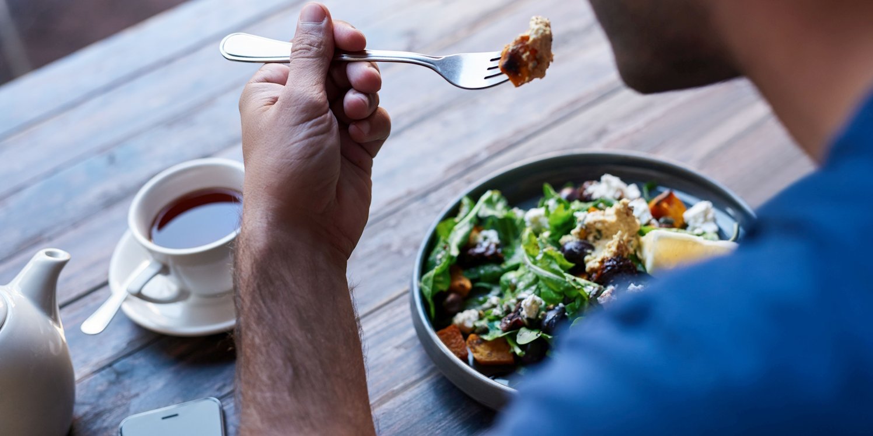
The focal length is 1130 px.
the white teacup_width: 0.102 m
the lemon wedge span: 0.066 m
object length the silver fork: 0.187 m
